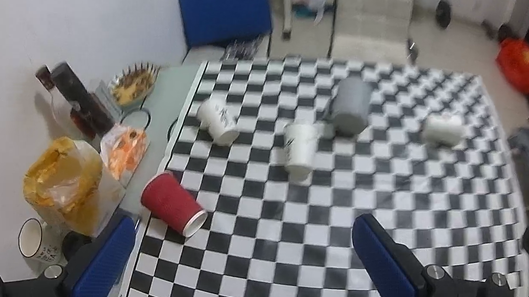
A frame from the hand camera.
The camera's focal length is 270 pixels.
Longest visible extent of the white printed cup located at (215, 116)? Somewhere around 10.9 cm.
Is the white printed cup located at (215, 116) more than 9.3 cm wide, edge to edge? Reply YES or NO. NO
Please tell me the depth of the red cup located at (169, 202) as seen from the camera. Close to 44.8 cm.
